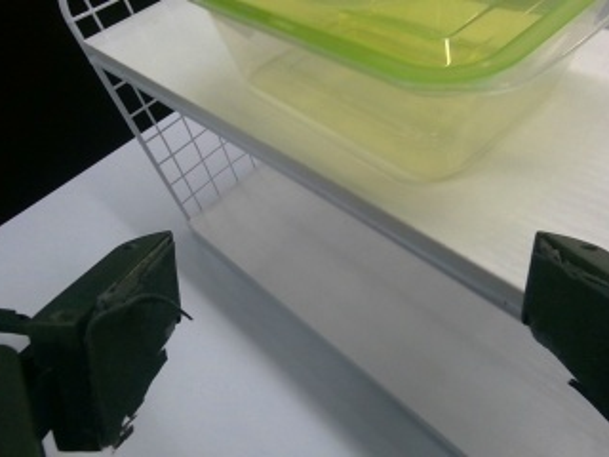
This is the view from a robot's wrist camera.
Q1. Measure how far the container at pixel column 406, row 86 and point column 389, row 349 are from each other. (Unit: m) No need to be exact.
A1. 0.24 m

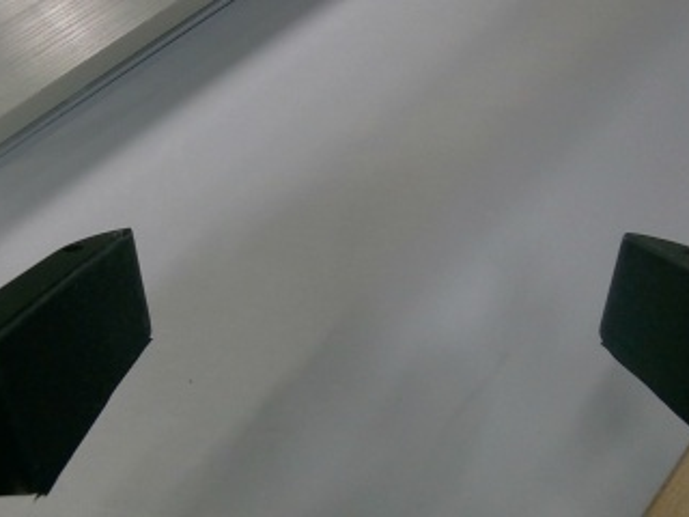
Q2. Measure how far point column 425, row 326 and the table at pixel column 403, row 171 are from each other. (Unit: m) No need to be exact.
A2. 0.06 m

